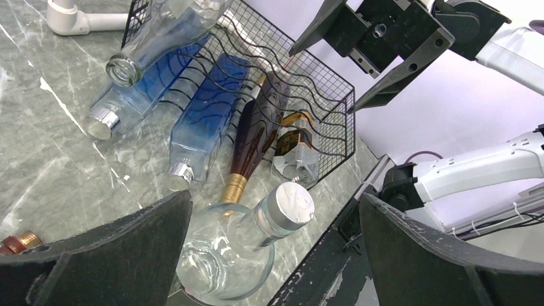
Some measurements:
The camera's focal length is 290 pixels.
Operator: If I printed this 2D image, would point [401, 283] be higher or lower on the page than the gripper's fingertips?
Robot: lower
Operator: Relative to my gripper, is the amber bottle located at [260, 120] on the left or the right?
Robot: left
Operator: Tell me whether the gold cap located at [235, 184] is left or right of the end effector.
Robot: left
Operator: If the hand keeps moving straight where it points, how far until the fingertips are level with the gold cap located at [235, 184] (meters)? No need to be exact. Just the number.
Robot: 0.16
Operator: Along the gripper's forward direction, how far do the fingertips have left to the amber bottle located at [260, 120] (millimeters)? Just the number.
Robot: 298
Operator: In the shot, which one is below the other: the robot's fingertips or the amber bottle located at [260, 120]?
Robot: the robot's fingertips
